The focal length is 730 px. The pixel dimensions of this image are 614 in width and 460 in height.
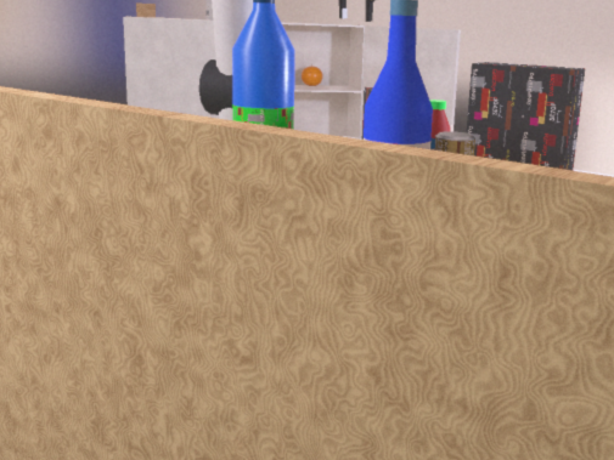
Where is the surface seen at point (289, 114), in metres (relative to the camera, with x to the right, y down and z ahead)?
(-0.024, -0.164, 1.033)

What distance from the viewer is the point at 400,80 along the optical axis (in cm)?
77.3

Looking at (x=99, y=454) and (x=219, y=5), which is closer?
(x=99, y=454)

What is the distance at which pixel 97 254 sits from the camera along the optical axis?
1.700ft

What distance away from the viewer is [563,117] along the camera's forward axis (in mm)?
985

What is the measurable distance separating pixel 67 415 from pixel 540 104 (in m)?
0.73

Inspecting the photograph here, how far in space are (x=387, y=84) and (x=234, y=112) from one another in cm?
32.2

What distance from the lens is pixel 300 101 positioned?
2914mm

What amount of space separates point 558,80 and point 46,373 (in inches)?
29.29

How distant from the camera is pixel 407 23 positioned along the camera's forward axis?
2.513 feet

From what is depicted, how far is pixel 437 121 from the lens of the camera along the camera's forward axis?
1214 mm

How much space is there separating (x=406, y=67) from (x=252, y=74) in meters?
0.29

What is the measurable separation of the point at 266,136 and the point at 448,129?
872 mm

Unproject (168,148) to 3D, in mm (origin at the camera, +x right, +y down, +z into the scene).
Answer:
(-84, -50, 449)

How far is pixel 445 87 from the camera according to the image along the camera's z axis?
8.011 feet

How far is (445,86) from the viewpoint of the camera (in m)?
2.44

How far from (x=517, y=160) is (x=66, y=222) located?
698 millimetres

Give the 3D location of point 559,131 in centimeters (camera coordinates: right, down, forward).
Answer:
(35.3, -13.8, 99.2)

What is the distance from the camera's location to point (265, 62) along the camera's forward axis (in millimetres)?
991
